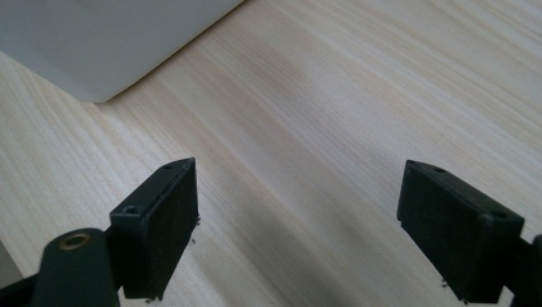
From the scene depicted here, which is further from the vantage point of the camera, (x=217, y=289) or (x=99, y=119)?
(x=99, y=119)

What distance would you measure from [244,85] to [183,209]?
0.086 m

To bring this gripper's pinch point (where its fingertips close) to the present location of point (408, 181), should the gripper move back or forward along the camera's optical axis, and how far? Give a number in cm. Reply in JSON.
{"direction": "back", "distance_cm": 2.1}

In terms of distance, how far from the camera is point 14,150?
0.478ft

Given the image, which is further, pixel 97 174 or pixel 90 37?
pixel 97 174

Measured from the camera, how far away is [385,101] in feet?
0.474

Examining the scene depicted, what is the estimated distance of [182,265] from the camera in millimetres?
124

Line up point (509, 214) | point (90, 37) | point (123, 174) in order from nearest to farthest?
point (509, 214) < point (90, 37) < point (123, 174)

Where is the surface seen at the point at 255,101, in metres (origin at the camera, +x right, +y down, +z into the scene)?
(-0.008, -0.028, 0.148)

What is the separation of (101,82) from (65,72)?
1.6 centimetres

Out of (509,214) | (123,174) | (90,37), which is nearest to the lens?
(509,214)

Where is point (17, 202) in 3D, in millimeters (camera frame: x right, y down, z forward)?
(-125, 24, 137)

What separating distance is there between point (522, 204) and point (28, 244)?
0.230m

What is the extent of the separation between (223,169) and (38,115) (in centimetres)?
10.8

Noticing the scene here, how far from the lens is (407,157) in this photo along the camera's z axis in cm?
13.5

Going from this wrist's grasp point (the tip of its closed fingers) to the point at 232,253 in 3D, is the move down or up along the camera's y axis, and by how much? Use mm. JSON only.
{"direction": "down", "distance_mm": 37}

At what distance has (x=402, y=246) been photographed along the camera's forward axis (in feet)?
0.404

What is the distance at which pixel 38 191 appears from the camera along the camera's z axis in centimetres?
13.8

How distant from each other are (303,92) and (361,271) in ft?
0.299

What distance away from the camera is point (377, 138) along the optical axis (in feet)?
0.454

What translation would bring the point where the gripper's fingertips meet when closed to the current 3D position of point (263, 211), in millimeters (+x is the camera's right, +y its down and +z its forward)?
(-12, 19, 18)

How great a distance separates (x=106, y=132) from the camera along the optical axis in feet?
0.480

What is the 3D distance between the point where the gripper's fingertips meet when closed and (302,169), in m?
0.024

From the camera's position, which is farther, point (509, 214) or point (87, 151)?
point (87, 151)

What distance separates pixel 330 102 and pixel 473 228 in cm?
9.3

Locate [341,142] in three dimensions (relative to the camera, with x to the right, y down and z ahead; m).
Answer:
(0.036, -0.006, 0.139)

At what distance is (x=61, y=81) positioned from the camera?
123 mm
